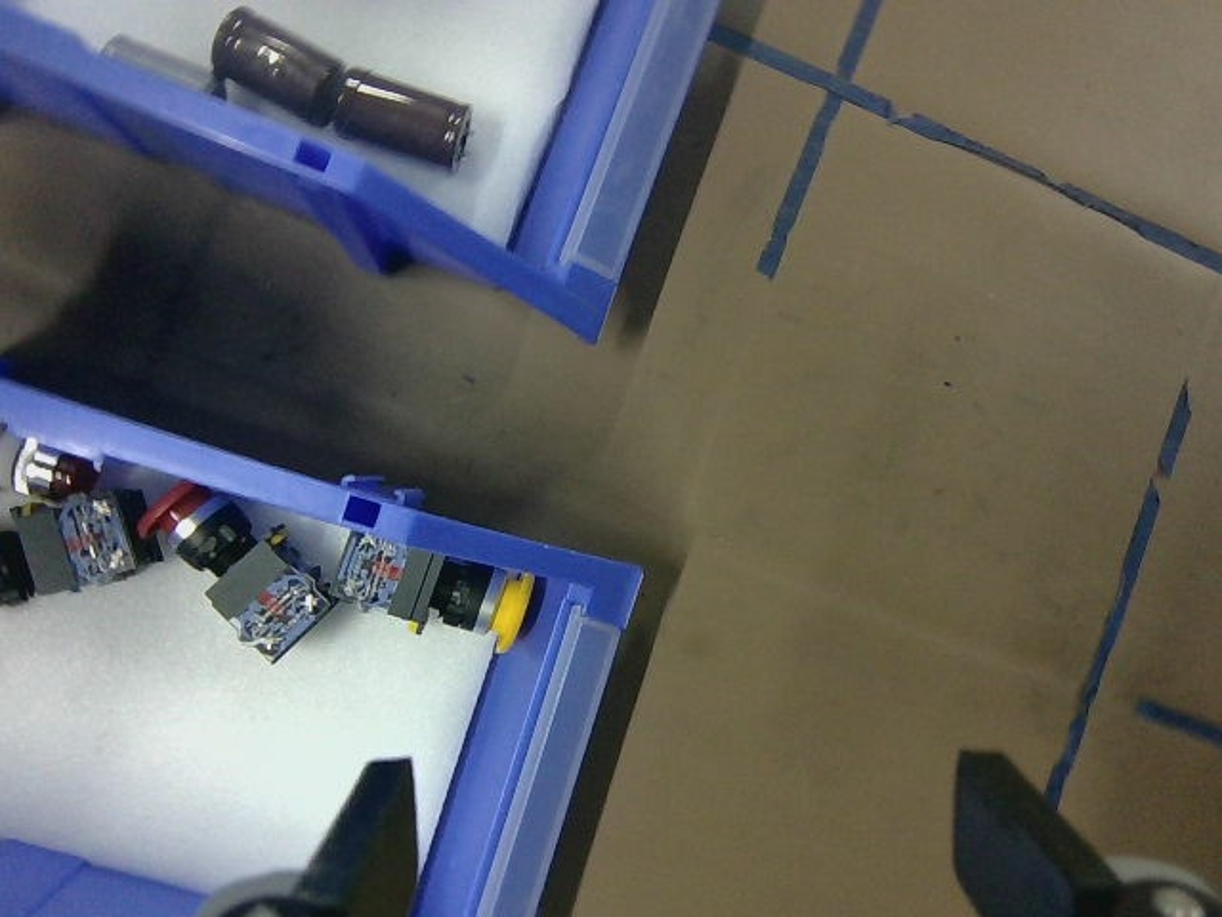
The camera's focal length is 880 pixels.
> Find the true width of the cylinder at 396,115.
2.7 cm.
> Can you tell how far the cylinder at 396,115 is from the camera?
37.2 cm.
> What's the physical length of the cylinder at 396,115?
5.4 cm.
